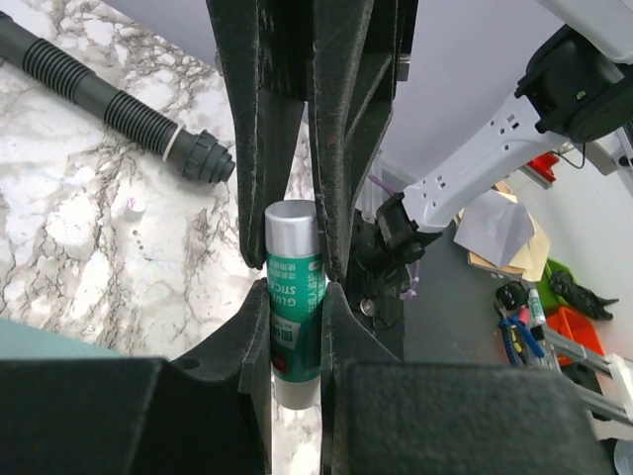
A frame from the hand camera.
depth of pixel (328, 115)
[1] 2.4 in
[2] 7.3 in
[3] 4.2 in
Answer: [3]
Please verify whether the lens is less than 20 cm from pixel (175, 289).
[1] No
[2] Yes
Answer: [1]
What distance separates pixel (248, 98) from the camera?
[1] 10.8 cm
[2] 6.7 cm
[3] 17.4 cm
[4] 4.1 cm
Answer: [1]
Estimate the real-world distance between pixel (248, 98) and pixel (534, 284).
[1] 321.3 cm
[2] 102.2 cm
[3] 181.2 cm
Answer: [2]
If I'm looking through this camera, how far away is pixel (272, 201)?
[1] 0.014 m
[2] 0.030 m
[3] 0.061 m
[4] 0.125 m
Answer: [4]
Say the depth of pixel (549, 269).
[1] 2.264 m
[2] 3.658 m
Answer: [1]
